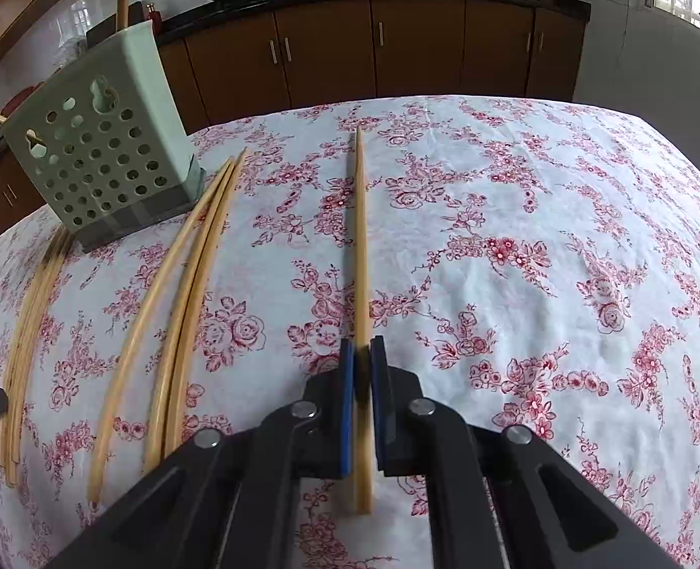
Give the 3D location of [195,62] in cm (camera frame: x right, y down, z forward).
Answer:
(-64.6, -89.1, 92.3)

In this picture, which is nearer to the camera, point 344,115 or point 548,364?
point 548,364

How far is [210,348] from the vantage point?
0.140 m

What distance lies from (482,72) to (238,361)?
5.173 feet

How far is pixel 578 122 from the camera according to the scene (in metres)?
0.266

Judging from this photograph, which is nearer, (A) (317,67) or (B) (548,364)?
(B) (548,364)

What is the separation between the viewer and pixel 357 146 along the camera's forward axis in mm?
233

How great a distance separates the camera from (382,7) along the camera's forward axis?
87.0 cm

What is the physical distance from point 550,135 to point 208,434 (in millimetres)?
349

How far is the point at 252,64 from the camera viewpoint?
39.20 inches

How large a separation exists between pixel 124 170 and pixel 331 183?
5.97 inches

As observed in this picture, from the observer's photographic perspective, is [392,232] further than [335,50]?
No

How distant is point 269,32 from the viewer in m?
0.898

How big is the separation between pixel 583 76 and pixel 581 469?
1934mm

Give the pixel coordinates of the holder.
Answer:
(104, 143)

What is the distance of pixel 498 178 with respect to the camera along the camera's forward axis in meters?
0.201

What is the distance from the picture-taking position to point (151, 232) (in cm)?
20.0

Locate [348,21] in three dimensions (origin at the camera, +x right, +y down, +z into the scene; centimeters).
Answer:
(-1.8, -102.9, 91.0)
